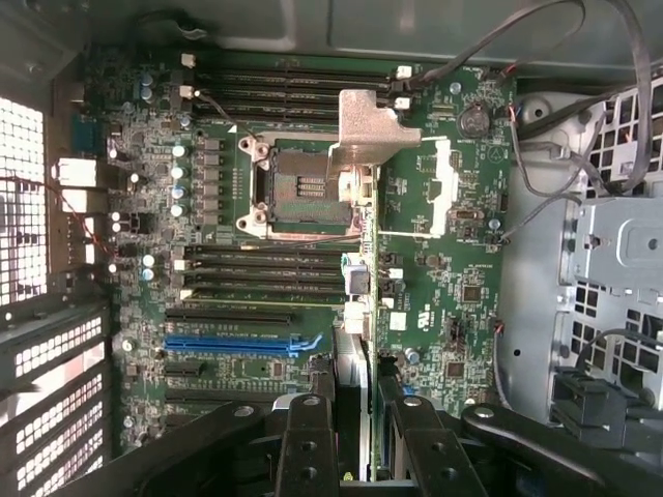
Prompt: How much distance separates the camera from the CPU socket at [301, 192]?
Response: approx. 28.9 cm

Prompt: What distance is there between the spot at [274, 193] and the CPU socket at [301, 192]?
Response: approx. 2.0 cm

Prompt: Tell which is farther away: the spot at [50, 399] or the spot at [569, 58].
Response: the spot at [569, 58]

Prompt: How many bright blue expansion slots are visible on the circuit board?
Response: One

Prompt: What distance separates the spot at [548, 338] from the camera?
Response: approx. 32.3 cm

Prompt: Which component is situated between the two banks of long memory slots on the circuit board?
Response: The processor socket

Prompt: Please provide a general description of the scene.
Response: The photo shows the inside of an open computer case with a large green circuit board. Black gripper fingers at the bottom edge hold a thin board with a metal bracket over it. Cables and perforated metal panels are visible around the sides.

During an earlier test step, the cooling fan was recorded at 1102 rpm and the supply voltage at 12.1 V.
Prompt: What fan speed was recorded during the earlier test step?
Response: The recorded fan speed was 1102 rpm.

